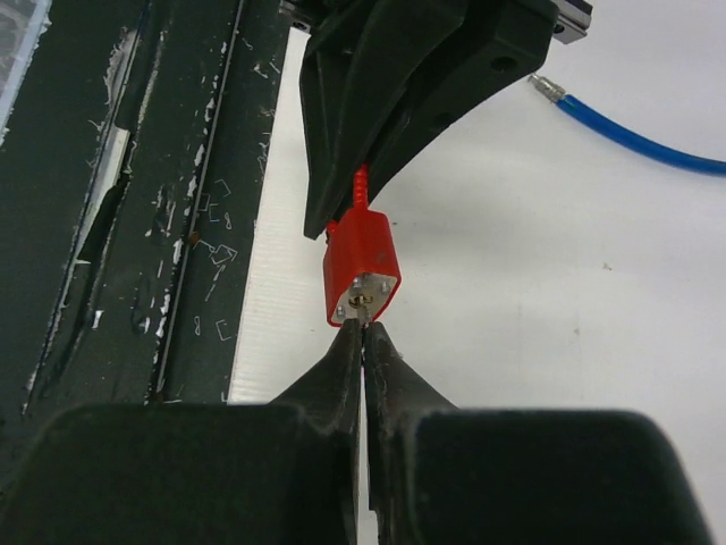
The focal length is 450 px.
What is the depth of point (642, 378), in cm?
32.3
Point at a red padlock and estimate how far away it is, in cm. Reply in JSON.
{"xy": [361, 273], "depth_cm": 14.2}
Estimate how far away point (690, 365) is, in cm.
33.3
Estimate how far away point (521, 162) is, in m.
0.353
